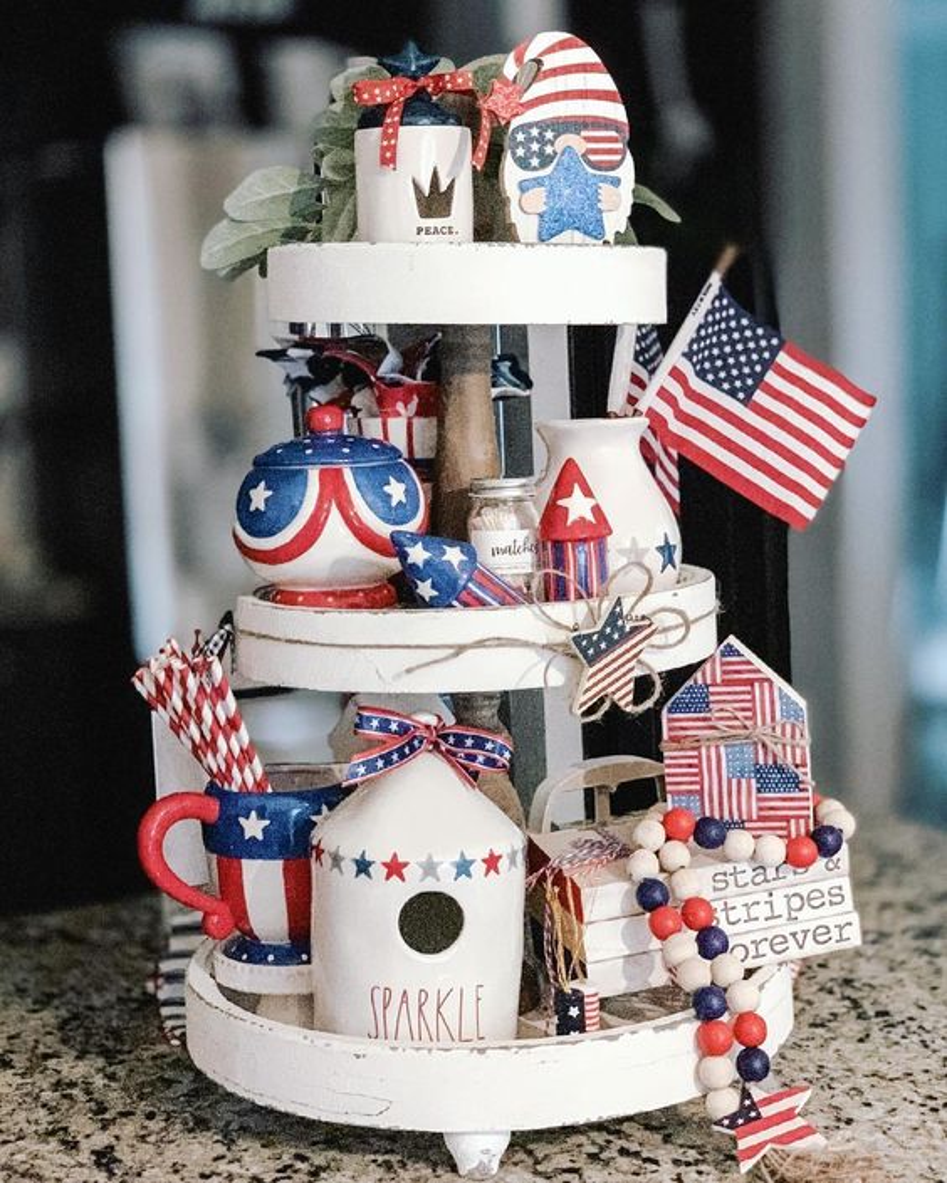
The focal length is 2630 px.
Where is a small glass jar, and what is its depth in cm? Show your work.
Location: (504, 526)
Edge pixels: (496, 477), (516, 586)
Size in the image = √((516 − 496)² + (586 − 477)²) = 111 px
True size ≈ 6.0 cm
Distance = focal length × true size / size in the image = 2630 × 6.0 / 111 = 142.2 cm
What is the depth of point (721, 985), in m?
1.393
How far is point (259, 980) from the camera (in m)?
1.449
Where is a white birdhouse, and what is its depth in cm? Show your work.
Location: (417, 893)
Edge pixels: (413, 1041), (423, 715)
Size in the image = √((423 − 413)² + (1041 − 715)²) = 326 px
True size ≈ 17.0 cm
Distance = focal length × true size / size in the image = 2630 × 17.0 / 326 = 137.1 cm
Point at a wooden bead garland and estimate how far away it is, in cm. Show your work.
Location: (709, 940)
Edge pixels: (712, 1118), (719, 823)
Size in the image = √((719 − 712)² + (1118 − 823)²) = 295 px
True size ≈ 15.6 cm
Distance = focal length × true size / size in the image = 2630 × 15.6 / 295 = 139.1 cm
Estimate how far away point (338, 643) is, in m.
1.380
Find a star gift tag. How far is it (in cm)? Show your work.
Location: (610, 658)
Edge pixels: (580, 717), (620, 601)
Size in the image = √((620 − 580)² + (717 − 601)²) = 123 px
True size ≈ 6.4 cm
Distance = focal length × true size / size in the image = 2630 × 6.4 / 123 = 136.8 cm
